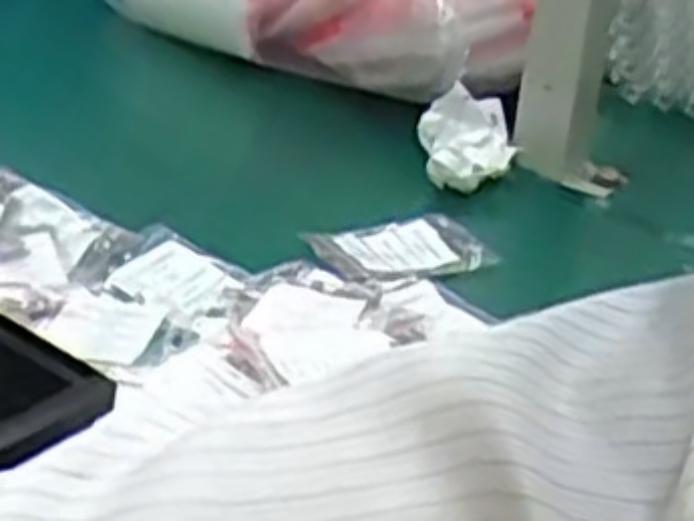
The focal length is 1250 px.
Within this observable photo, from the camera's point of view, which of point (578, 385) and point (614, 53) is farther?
point (614, 53)

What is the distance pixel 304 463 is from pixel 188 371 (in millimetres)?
362

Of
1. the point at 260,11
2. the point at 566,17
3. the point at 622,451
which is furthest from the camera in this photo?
the point at 260,11

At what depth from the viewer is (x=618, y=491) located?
0.221m

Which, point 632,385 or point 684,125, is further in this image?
point 684,125

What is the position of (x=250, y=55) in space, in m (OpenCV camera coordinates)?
(-0.069, -0.148, 0.925)

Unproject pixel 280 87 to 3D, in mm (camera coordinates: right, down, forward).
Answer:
(-48, -126, 927)

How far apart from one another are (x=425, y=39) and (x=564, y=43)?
9.7cm

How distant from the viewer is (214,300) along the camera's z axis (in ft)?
2.175

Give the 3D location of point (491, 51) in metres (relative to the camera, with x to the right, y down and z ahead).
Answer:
(0.096, -0.138, 0.829)

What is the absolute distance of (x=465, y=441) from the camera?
225mm

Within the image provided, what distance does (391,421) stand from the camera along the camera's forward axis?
0.776 ft

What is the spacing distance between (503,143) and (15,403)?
1.183 ft

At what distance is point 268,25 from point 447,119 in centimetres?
17.8

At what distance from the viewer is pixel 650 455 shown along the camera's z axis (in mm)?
224

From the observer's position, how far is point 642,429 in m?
0.229

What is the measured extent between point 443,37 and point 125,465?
579 mm

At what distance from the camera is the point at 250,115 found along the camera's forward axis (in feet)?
3.184

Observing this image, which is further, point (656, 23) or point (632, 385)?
point (656, 23)

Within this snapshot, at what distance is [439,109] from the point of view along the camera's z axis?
0.808 metres

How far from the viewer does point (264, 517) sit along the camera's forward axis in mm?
234

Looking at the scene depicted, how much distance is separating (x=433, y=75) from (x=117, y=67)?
324 mm

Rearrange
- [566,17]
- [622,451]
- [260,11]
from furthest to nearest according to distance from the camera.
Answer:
[260,11] > [566,17] > [622,451]
